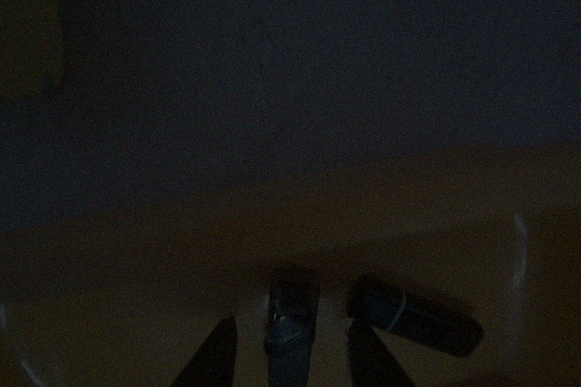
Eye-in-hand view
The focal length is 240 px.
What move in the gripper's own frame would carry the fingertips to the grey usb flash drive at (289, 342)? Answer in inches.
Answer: Left 0.1 inches; down 0.2 inches; forward 0.0 inches
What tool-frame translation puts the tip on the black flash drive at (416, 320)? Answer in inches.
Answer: Right 1.8 inches; up 0.2 inches; forward 0.1 inches
